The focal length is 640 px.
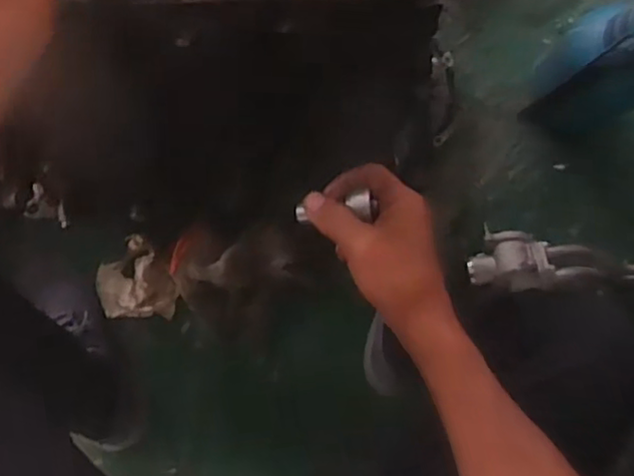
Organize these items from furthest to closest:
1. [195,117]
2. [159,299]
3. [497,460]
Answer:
[159,299], [195,117], [497,460]

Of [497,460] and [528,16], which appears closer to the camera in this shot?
[497,460]

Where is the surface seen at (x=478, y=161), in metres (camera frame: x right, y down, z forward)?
(0.237, -0.112, 0.919)

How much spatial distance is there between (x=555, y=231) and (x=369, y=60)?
51.5cm

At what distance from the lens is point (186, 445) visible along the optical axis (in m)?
0.90

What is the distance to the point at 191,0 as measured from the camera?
0.43 metres

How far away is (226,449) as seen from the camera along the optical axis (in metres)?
0.91

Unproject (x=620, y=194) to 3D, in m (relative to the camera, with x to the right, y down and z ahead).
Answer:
(0.460, -0.066, 0.946)

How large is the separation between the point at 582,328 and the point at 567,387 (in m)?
0.10

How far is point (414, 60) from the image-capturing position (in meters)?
0.56

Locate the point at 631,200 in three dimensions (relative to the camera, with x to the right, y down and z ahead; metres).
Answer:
(0.479, -0.057, 0.950)

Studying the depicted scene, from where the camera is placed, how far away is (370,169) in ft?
1.51

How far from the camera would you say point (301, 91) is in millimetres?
650

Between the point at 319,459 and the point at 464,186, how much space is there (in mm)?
433

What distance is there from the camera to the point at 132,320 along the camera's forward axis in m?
0.89

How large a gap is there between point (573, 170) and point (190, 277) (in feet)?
1.87

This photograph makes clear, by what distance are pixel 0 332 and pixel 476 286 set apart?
57.5 cm

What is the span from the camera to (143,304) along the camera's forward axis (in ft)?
2.90

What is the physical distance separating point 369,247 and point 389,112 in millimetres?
248

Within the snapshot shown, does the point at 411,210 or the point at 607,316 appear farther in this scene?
the point at 607,316

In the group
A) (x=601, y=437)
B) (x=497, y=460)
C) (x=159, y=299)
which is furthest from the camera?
(x=601, y=437)

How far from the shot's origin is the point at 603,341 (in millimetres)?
970

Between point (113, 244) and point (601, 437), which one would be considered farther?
point (601, 437)
